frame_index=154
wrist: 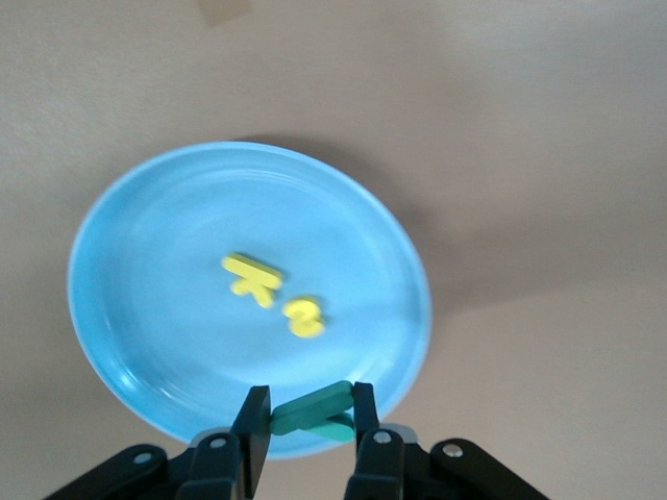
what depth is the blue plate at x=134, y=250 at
223 millimeters
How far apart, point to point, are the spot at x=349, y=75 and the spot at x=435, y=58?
42 millimeters
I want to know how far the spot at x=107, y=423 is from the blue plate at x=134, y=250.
144 millimeters
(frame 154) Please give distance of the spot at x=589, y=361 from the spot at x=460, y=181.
150 millimeters
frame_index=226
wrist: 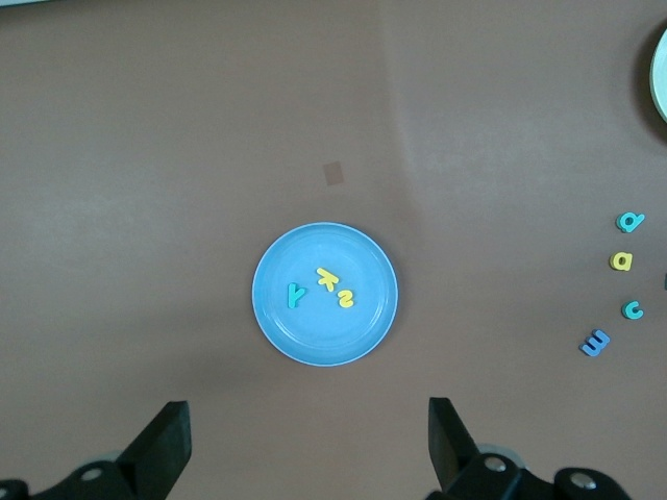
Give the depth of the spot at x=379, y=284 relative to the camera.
560 millimeters
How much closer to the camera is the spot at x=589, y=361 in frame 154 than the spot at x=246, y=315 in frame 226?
319 millimeters
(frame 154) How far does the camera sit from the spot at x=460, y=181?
217 millimeters
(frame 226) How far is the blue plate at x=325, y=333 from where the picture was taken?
570 millimeters
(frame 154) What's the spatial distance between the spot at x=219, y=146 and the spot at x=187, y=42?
55 millimeters
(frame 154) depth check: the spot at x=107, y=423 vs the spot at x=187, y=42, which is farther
The spot at x=107, y=423
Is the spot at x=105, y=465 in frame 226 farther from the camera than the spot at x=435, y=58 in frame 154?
No
